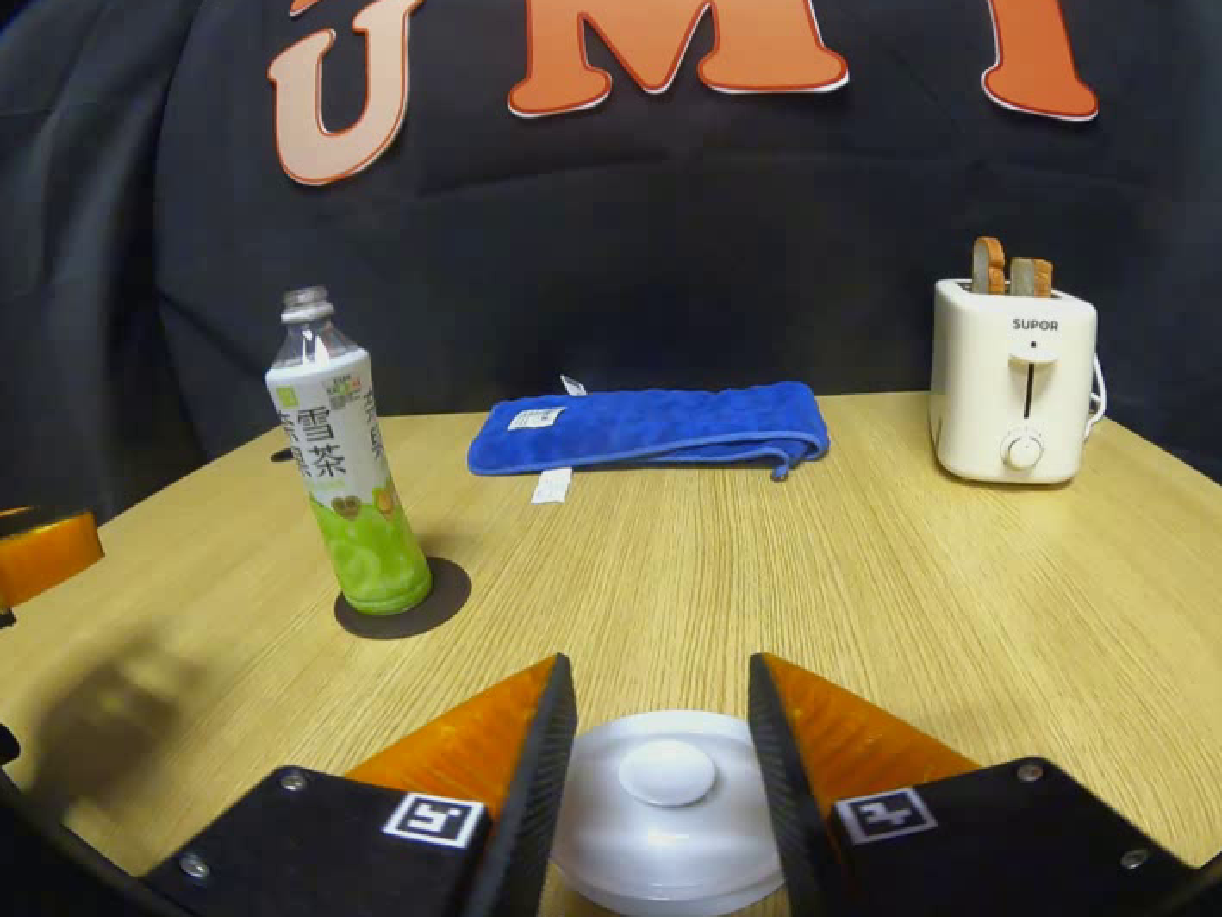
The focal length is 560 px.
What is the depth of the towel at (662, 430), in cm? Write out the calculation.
Physical size ≈ 40.1 cm
Opposite edges: (480, 430), (828, 430)
Size in the image = 828 − 480 = 348 px
Distance from the camera = focal length × physical size / size in the image = 560 × 40.1 / 348 = 64.5 cm
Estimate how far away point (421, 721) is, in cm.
23.4
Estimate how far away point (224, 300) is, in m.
0.732
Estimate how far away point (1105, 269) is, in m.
0.597
